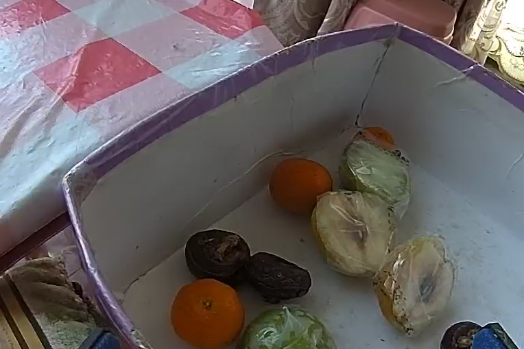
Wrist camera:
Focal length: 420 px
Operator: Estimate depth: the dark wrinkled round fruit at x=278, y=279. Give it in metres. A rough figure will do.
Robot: From where the picture was taken, the dark wrinkled round fruit at x=278, y=279 is about 0.24 metres away.
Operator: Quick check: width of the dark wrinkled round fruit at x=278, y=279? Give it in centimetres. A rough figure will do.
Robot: Edge to edge, the dark wrinkled round fruit at x=278, y=279 spans 3 centimetres.
